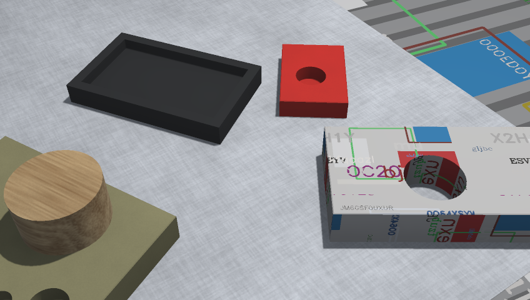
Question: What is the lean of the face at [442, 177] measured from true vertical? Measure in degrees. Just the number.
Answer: 0

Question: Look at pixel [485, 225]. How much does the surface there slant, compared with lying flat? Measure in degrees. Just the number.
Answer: 90

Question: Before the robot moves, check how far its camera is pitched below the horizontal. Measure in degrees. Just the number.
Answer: 44

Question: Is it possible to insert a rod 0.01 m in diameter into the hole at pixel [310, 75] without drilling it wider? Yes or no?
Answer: yes

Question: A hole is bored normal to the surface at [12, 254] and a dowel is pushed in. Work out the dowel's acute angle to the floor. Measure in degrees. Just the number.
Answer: 90

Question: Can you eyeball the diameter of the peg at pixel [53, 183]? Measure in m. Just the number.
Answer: 0.05

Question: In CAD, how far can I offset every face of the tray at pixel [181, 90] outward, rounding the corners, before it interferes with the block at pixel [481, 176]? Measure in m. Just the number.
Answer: 0.07

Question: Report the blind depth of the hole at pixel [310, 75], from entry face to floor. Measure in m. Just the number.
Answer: 0.01

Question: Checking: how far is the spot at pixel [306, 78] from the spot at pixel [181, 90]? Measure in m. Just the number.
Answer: 0.09

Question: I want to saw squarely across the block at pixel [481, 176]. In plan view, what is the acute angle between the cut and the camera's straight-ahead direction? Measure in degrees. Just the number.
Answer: 0

